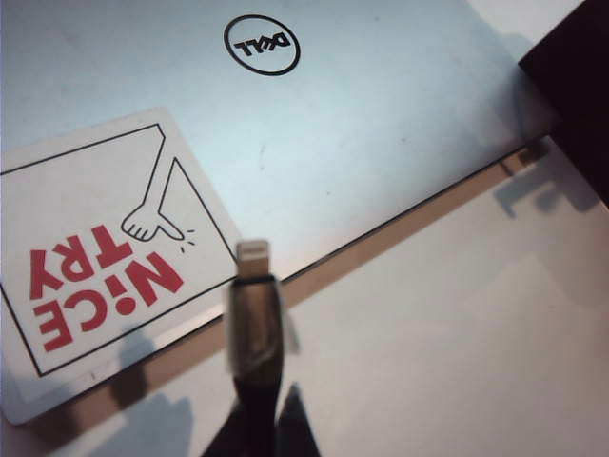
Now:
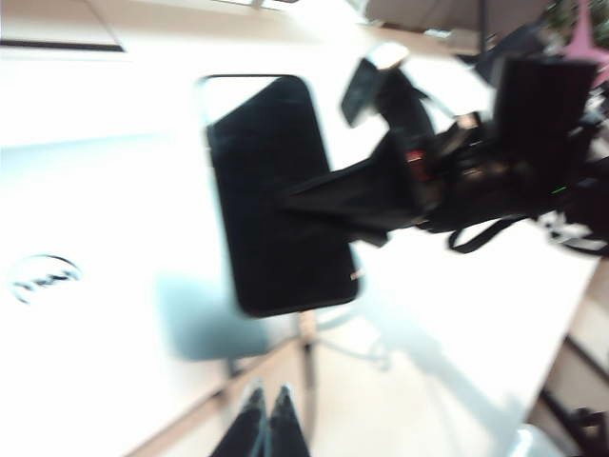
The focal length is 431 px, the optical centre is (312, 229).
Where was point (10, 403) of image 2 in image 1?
[250, 168]
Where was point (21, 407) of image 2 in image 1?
[261, 173]
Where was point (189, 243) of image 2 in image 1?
[408, 18]
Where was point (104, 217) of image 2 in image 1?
out of view
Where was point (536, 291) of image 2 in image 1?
out of view
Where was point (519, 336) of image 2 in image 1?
out of view
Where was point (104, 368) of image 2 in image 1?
[337, 145]
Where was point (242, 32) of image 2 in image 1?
out of view
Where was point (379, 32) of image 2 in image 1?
out of view
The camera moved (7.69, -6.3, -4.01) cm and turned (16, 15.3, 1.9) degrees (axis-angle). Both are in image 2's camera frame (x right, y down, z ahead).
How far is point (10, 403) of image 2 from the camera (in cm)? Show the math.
Same point in image 1: (250, 168)
Lens distortion: small
Without the rotation = (250, 168) rotated by (-16, -15.3, -1.9) degrees = (124, 294)
Shift in x = 124 - 10 = 114 px
Pixels from centre = 124 - 312 = -188 px
Depth = (focal length * move right - pixels from centre * move ahead) / shift = (431 * 7.69 - (-188) * (-4.01)) / 114 = (3314.39 - 753.88) / 114 = 2560.51 / 114 = 22.5 cm
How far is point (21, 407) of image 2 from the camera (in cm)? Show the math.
Same point in image 1: (261, 173)
Lens distortion: small
Without the rotation = (261, 173) rotated by (-16, -15.3, -1.9) degrees = (136, 299)
Shift in x = 136 - 21 = 115 px
Pixels from centre = 136 - 312 = -176 px
Depth = (focal length * move right - pixels from centre * move ahead) / shift = (431 * 7.69 - (-176) * (-4.01)) / 115 = (3314.39 - 705.76) / 115 = 2608.63 / 115 = 22.7 cm
